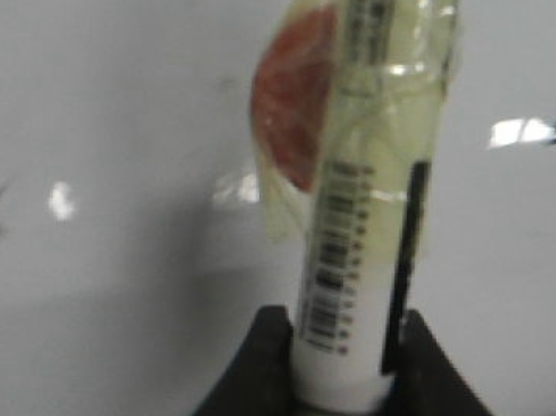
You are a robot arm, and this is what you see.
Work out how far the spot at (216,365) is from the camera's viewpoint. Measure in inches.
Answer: 6 in
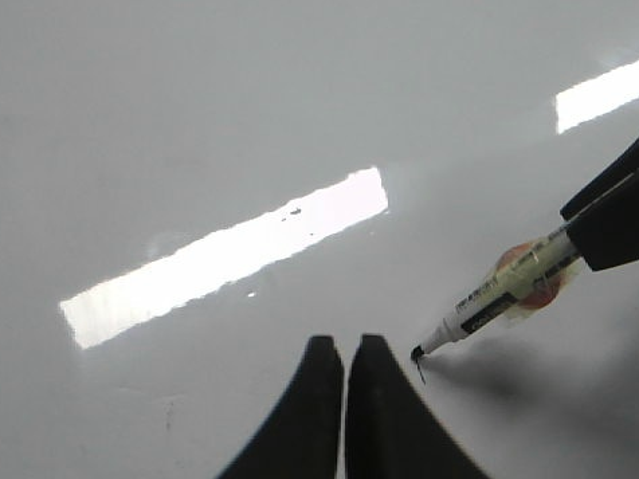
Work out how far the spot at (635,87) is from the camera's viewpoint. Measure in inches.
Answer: 18 in
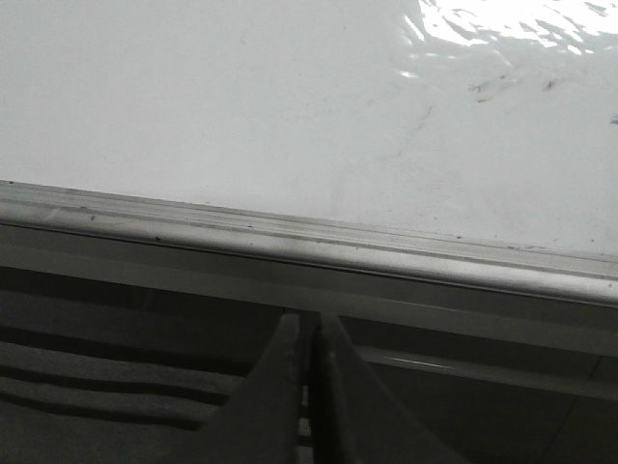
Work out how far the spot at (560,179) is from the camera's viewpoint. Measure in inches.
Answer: 9 in
